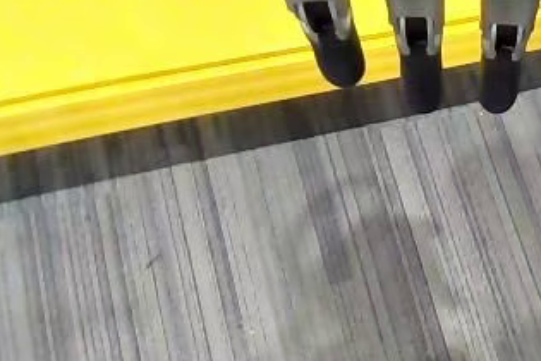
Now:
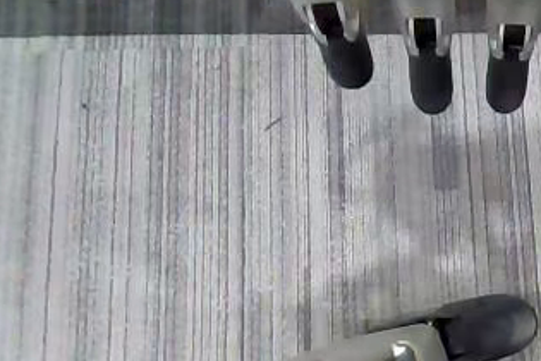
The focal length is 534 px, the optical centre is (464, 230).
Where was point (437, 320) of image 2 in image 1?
out of view
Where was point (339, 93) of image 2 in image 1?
[216, 216]
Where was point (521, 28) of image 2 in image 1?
on the gripper
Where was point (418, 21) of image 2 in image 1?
on the gripper
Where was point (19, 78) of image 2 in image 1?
out of view
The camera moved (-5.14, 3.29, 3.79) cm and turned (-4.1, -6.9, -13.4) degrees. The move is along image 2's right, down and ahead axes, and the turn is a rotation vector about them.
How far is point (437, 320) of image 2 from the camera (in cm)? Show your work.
In image 1: out of view, so can't triangulate
Estimated depth ≈ 54.7 cm
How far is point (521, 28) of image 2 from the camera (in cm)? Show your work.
In image 1: it moves with the camera, so can't triangulate
Estimated depth ≈ 15.9 cm
